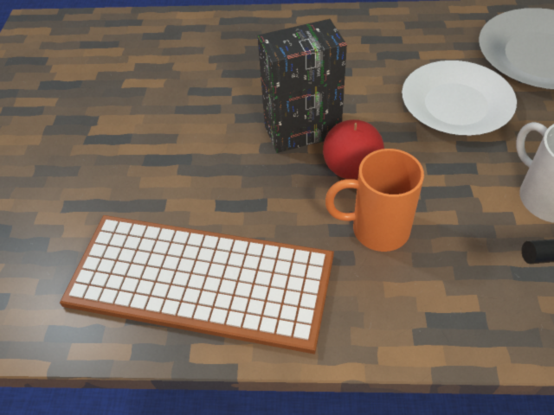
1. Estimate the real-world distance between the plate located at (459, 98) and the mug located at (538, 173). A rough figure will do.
21 cm
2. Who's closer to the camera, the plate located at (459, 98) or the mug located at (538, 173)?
the mug
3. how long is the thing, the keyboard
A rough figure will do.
30 cm
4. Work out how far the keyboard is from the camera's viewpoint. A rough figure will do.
67 cm
